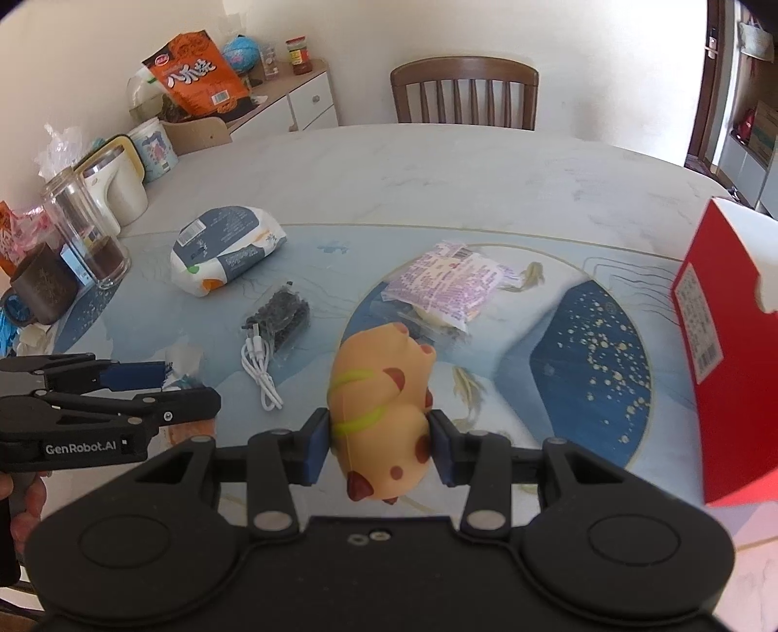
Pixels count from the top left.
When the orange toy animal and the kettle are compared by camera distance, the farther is the kettle.
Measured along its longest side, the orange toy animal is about 6.9 centimetres.
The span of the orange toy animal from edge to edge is 3.7 centimetres.
